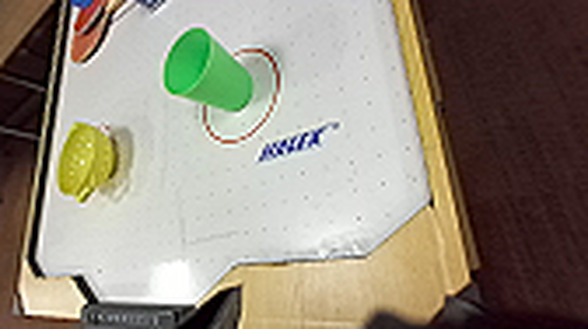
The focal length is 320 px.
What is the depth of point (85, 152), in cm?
54.3
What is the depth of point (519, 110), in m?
0.863
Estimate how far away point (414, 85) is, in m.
0.258
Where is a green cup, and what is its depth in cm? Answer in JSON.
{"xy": [208, 71], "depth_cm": 31.6}
